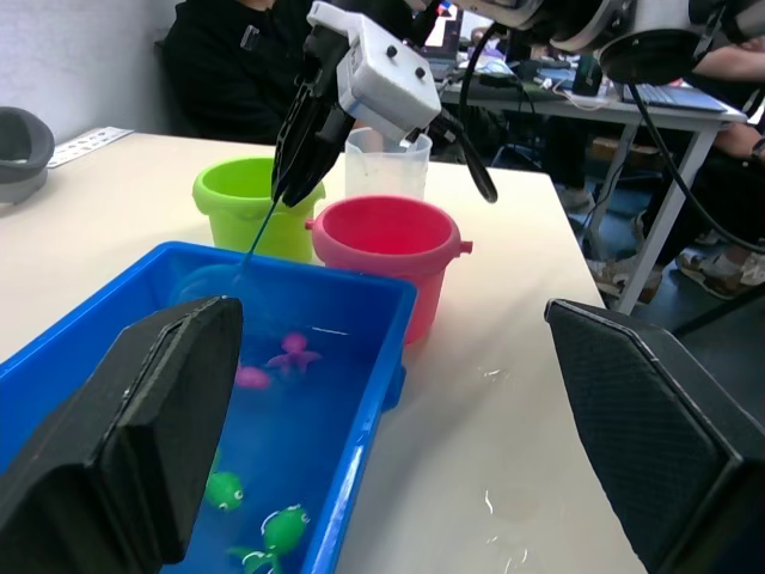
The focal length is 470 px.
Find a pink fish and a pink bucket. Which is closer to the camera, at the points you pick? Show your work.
Pink fish: at (299, 358), depth ≈ 34.6 cm
Pink bucket: at (389, 236), depth ≈ 42.9 cm
Compare the depths: 34.6 < 42.9
Closer: pink fish
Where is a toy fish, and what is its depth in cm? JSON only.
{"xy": [224, 493], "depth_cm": 24.7}
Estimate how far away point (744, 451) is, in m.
0.06
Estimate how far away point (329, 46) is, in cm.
24.7
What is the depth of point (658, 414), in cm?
6.5
